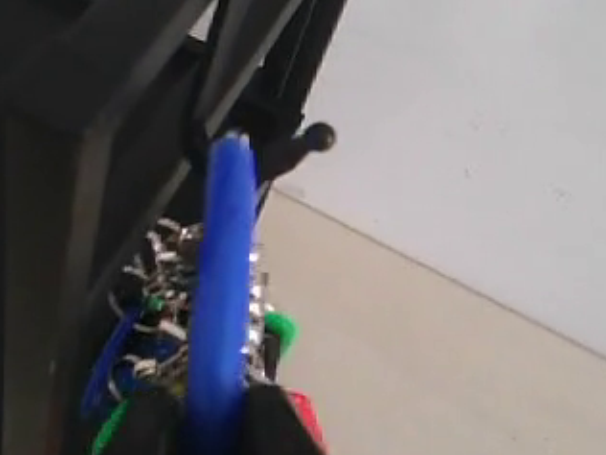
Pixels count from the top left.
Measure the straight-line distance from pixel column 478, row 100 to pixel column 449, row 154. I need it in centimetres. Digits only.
4.4

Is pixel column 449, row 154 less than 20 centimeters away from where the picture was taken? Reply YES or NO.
NO.

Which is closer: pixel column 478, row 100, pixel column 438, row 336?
pixel column 478, row 100

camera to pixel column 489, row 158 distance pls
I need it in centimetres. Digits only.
52.0

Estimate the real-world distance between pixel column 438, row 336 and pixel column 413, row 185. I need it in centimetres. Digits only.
9.4

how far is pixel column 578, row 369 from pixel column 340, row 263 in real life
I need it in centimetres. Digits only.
15.4

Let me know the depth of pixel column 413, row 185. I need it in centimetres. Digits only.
56.0

